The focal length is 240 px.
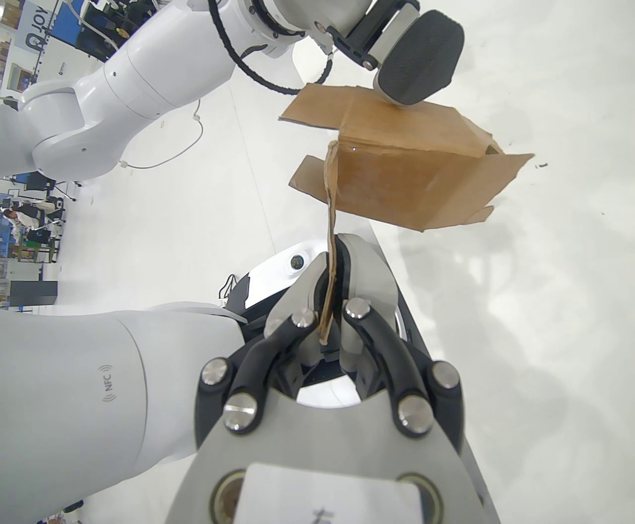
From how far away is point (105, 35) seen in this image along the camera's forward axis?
2.81 meters

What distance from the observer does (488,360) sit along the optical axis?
26.8cm

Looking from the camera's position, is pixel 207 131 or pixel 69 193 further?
pixel 69 193

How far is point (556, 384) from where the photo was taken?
0.768ft

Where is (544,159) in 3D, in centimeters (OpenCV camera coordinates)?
(24.4, -10.3, 25.5)

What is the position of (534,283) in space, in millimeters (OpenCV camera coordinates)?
(226, 34, 253)

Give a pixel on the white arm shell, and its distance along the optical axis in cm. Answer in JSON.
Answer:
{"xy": [110, 382], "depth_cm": 23.8}

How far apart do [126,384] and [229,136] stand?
1865 millimetres

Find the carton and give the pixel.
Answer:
[402,169]

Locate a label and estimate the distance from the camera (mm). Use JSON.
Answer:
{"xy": [323, 511], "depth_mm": 42}

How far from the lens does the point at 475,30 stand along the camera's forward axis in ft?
0.99

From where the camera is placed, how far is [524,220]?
10.30 inches

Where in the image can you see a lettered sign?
[38, 40]

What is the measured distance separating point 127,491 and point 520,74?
347.2cm

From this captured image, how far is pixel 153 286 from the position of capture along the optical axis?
2.13 metres

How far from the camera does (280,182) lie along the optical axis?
1415mm

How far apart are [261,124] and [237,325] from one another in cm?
153.5

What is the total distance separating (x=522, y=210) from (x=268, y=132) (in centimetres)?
156.9

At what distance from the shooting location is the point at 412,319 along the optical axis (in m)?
0.32

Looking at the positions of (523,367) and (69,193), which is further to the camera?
(69,193)

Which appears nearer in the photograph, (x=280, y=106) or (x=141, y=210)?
(x=280, y=106)
